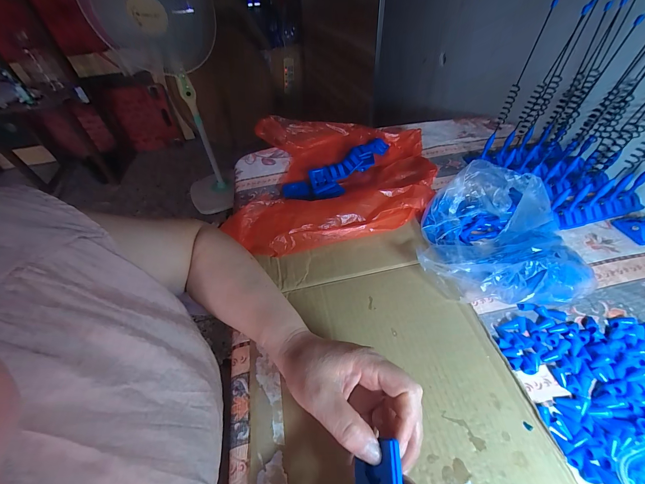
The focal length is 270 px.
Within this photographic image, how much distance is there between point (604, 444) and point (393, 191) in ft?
1.07

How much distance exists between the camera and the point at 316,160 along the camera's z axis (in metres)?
0.54

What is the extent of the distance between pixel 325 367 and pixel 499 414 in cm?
16.9

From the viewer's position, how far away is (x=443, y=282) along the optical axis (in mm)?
315

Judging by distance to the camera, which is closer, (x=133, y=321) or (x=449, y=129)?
(x=133, y=321)

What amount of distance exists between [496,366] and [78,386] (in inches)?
13.23

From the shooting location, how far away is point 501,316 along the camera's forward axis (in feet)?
1.01

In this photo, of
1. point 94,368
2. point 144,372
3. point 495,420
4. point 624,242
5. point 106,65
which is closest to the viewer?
point 94,368

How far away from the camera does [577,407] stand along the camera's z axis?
0.24 metres

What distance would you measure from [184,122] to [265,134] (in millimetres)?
2026

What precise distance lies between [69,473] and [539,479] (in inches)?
12.64

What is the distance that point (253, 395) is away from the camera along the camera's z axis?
0.27 meters

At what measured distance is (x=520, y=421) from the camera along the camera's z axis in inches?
9.40

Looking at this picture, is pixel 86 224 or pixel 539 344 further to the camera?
pixel 539 344

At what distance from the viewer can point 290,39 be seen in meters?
2.02

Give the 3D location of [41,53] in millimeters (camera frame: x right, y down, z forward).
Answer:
(-1622, -1085, 1584)

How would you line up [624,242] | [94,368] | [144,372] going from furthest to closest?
1. [624,242]
2. [144,372]
3. [94,368]

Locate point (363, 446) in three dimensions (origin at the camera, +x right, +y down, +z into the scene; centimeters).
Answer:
(2.7, 13.4, 18.0)

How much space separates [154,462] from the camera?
7.20 inches

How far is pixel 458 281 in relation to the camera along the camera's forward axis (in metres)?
0.30

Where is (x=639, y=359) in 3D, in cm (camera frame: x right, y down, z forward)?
(30.4, 11.3, 26.4)

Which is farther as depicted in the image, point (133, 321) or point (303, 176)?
point (303, 176)

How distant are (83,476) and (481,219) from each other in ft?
1.49
